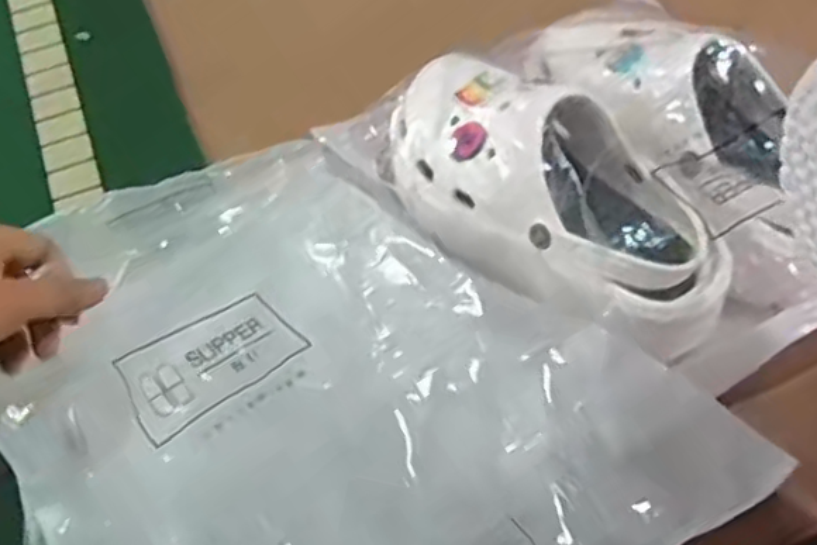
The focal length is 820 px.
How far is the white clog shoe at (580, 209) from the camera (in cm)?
51.7
